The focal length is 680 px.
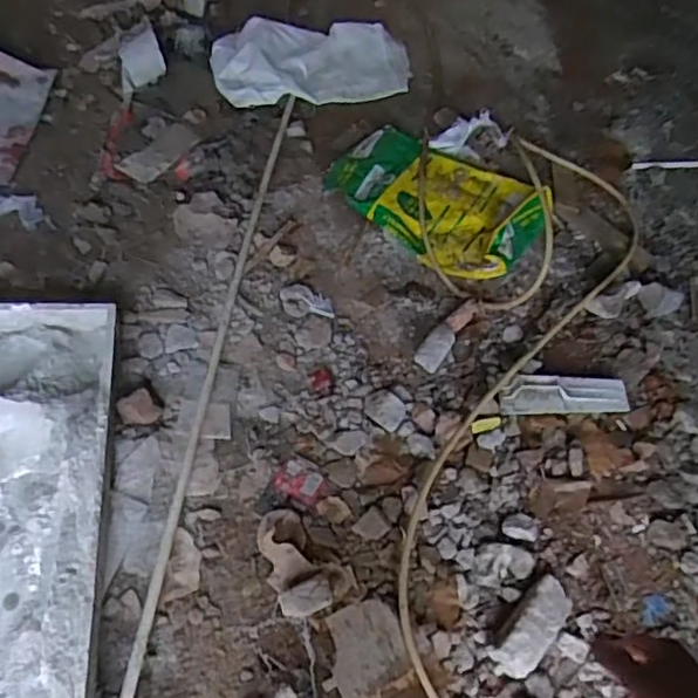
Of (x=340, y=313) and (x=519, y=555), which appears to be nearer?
(x=519, y=555)

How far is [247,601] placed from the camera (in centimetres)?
130.3

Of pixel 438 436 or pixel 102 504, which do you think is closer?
pixel 102 504

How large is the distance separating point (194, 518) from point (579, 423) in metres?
0.861

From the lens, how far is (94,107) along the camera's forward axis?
210.9 cm

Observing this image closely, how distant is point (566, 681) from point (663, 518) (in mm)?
409

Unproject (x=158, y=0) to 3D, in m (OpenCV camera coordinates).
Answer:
(-0.653, -1.195, 2.343)

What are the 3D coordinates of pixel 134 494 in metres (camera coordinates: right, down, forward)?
(-0.435, 0.295, 1.382)

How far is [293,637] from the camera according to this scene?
1268 mm

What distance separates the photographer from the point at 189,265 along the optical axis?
69.61 inches

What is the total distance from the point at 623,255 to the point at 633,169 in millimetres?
392

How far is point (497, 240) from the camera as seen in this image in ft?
6.022

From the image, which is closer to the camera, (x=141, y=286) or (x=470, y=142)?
(x=141, y=286)

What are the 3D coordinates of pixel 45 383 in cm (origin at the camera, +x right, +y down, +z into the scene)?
(-62.4, 7.1, 140.2)

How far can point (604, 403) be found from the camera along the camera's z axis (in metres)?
1.572

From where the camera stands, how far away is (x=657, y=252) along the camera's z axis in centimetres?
192.9

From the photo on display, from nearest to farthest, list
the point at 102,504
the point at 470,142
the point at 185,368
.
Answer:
the point at 102,504 < the point at 185,368 < the point at 470,142

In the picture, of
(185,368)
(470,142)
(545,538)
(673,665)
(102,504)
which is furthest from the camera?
(470,142)

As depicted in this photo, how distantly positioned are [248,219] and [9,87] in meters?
0.922

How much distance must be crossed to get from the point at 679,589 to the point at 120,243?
1.538 meters

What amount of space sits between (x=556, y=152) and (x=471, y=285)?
0.632 meters

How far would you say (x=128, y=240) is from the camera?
1.810 meters

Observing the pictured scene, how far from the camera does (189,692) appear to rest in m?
1.212
